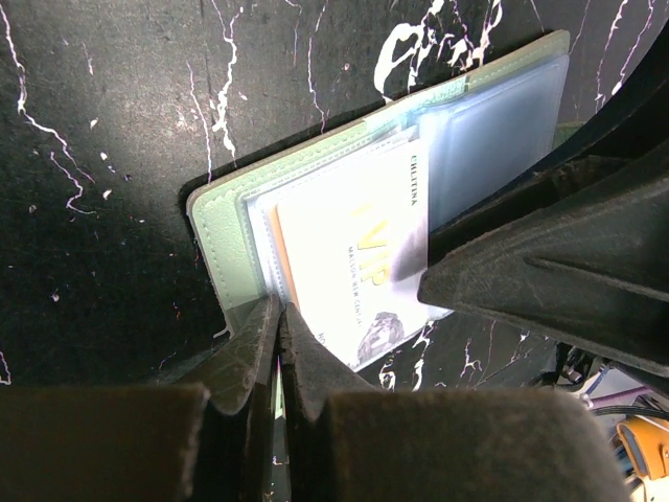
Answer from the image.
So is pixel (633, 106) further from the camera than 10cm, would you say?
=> yep
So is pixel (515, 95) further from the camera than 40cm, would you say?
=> nope
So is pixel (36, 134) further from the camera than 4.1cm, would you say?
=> yep
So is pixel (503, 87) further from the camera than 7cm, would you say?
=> yep
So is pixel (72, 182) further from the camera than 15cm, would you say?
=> nope
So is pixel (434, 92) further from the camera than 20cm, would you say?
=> nope
